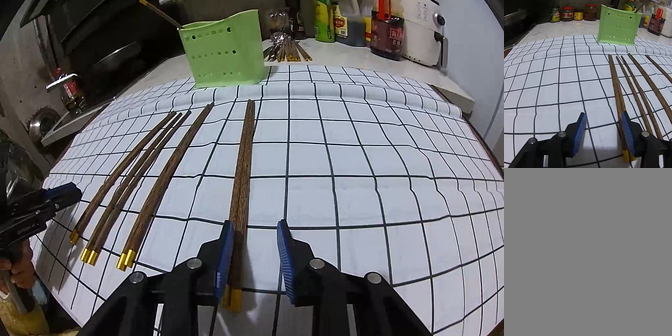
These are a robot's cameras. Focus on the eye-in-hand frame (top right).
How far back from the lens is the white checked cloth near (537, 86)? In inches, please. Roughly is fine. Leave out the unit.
7

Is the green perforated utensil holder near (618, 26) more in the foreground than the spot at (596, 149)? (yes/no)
No.

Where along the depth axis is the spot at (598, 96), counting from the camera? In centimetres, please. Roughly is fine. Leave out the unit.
17

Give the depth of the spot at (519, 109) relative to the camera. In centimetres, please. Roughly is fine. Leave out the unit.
14

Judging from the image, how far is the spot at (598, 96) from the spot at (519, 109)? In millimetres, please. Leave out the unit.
141

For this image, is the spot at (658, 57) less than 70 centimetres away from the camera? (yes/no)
Yes.

